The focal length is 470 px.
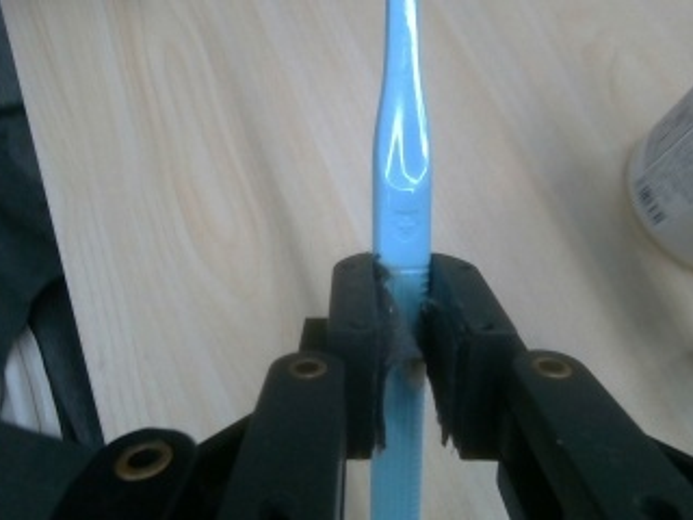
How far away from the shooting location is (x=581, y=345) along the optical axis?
0.173 metres

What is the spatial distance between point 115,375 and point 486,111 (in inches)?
7.16

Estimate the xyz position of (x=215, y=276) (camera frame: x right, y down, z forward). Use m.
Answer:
(-0.050, 0.006, 0.181)

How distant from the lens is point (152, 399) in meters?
0.167

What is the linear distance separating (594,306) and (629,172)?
5.7 cm

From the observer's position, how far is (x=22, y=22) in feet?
0.712

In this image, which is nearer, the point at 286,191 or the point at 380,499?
the point at 380,499

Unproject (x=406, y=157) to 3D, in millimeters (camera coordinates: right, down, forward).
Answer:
(12, -20, 93)

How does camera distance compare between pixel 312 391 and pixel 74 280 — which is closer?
pixel 312 391

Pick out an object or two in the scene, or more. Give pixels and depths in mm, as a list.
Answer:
- toothbrush handle (401, 204): 95 mm

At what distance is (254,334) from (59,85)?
0.142 meters

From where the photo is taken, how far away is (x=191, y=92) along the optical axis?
20.6cm

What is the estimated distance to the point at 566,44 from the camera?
215 millimetres

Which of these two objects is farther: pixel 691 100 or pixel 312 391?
pixel 691 100

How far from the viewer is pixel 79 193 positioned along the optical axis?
7.52 inches

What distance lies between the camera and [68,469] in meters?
0.239

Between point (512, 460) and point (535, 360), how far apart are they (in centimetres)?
1.5

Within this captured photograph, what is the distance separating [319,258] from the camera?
183 millimetres
